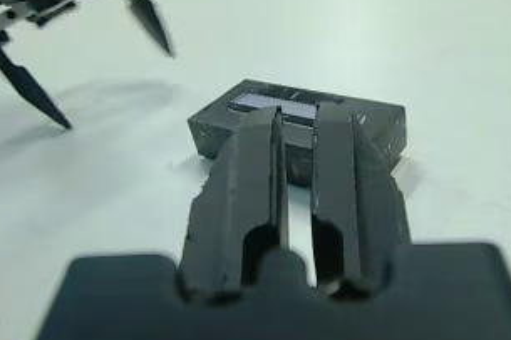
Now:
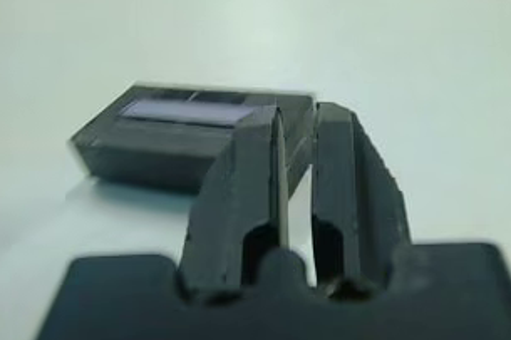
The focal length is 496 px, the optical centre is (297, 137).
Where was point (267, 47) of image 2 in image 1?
[368, 59]
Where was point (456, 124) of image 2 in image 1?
out of view
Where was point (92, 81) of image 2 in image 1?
[208, 72]
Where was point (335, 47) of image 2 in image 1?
[434, 66]
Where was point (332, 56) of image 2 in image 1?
[430, 73]
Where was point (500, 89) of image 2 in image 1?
out of view
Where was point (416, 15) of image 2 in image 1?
out of view
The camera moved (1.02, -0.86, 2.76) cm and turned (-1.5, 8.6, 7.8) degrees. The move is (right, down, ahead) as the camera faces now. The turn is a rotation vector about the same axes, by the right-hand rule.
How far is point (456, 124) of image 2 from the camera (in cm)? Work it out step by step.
Match in image 1: out of view, so can't triangulate
Depth by eye ≈ 24.9 cm
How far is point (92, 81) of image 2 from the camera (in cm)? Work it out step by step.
Match in image 1: (208, 72)
Lens distortion: small
Without the rotation = (208, 72) rotated by (1.5, -8.6, -7.8) degrees = (119, 74)
Parallax in x = 119 − 92 = 27 px
Pixels from centre = 119 − 297 = -178 px
Depth = (focal length × move right − pixels from centre × move ahead) ÷ parallax = (496 × 1.02 − (-178) × 2.76) ÷ 27 = (505.92 − (-491.28)) ÷ 27 = 997.2 ÷ 27 = 36.9 cm
